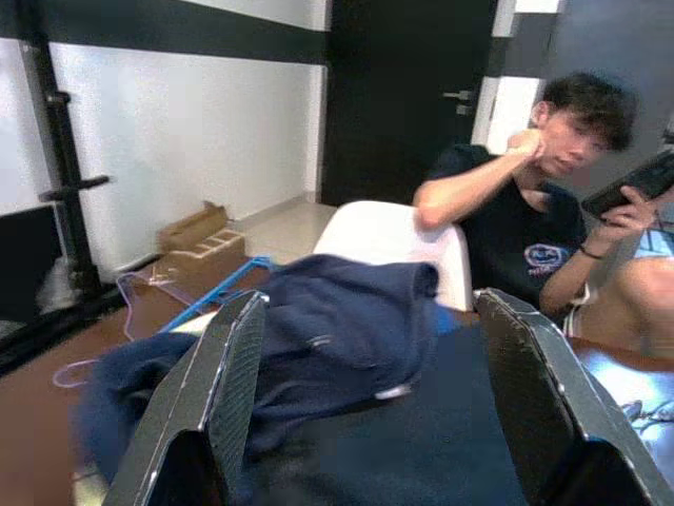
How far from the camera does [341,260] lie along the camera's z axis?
17.39 inches

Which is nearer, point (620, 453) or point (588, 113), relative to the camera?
point (620, 453)

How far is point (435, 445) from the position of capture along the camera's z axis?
0.856ft

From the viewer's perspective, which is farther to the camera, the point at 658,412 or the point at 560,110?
the point at 560,110

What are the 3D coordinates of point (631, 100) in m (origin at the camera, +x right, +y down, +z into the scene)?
(0.564, -0.296, 0.818)

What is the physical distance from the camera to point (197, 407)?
69 mm

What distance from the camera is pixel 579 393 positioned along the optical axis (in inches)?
2.75

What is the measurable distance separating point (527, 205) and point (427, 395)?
71.9cm

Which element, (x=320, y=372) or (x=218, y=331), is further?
(x=320, y=372)

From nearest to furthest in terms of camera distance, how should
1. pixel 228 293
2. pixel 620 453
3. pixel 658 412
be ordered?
pixel 620 453 < pixel 658 412 < pixel 228 293

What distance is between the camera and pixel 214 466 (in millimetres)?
70

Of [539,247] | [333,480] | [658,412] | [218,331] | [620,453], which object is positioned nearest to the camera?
[620,453]

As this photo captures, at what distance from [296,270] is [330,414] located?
180mm

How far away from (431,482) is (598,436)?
19.0 cm

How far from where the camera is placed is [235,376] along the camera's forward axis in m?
0.081

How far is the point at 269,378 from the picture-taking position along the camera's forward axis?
1.088 feet

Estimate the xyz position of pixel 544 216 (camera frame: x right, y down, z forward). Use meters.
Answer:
(0.441, -0.079, 0.914)

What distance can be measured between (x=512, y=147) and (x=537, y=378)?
34.90 inches

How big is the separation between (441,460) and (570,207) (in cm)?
83.8

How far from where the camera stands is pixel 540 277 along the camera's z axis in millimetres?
915

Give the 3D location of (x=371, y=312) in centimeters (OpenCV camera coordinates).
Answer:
(2.5, 4.7, 34.2)

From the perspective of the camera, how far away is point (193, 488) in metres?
0.069
